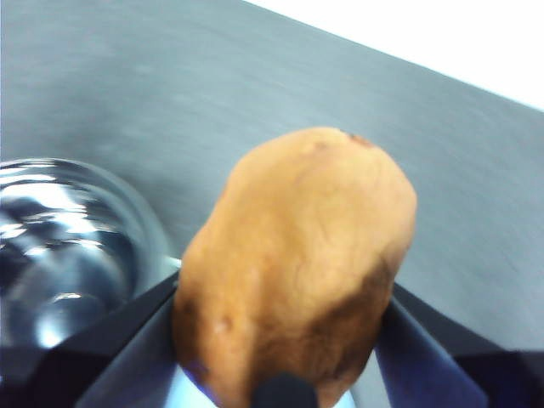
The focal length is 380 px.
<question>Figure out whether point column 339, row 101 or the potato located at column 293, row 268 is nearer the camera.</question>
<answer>The potato located at column 293, row 268</answer>
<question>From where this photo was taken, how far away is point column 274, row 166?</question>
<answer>About 0.090 m</answer>
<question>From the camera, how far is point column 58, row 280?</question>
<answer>About 0.429 m</answer>
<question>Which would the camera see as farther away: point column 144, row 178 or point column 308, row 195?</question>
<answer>Point column 144, row 178</answer>
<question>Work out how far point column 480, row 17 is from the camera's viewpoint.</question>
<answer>About 0.529 m</answer>
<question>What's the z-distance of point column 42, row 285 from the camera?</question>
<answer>About 0.426 m</answer>
